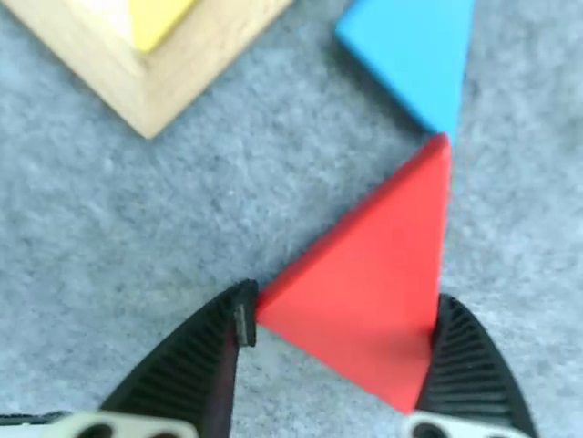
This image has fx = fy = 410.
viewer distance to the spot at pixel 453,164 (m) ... 0.09
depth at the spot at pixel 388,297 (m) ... 0.10
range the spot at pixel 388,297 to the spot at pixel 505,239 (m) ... 0.03
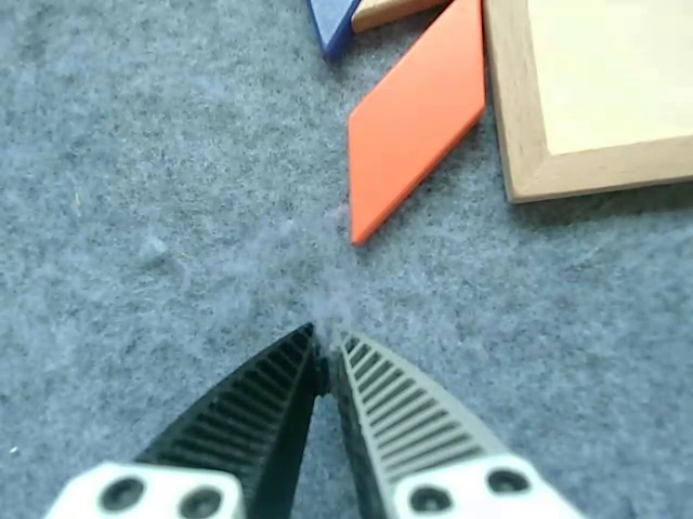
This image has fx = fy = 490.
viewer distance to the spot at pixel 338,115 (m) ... 0.14
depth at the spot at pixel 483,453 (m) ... 0.08
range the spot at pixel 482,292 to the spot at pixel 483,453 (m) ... 0.06
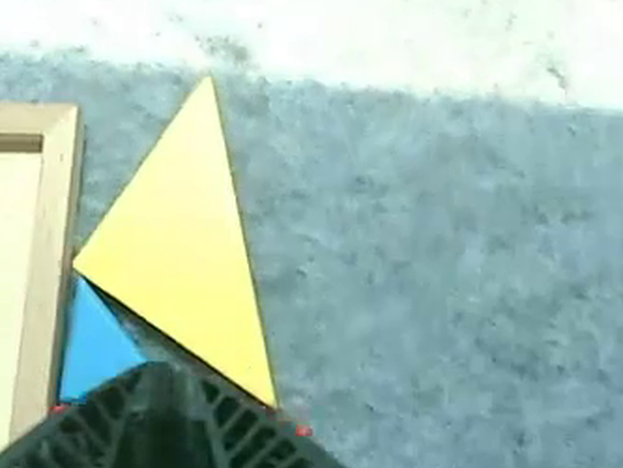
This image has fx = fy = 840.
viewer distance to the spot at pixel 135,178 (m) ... 0.24
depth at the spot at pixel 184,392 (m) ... 0.12
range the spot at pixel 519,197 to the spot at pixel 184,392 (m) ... 0.15
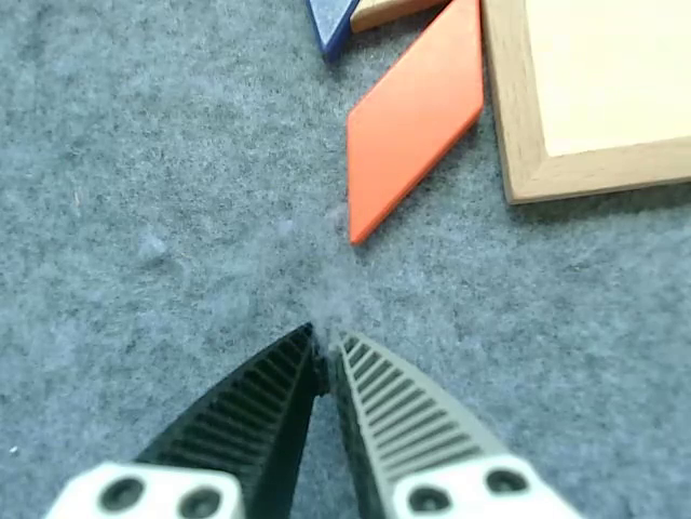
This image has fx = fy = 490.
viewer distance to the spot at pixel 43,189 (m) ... 0.15
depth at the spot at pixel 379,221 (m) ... 0.13
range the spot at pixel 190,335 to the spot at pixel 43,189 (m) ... 0.07
